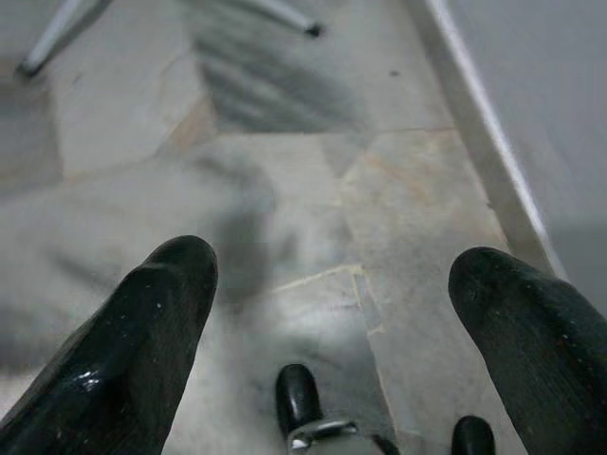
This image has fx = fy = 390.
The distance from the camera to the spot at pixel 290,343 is 65.6 cm.
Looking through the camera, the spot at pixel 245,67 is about 82.3 cm away.
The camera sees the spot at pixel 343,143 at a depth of 78.9 cm.
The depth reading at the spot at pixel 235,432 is 60.3 cm.
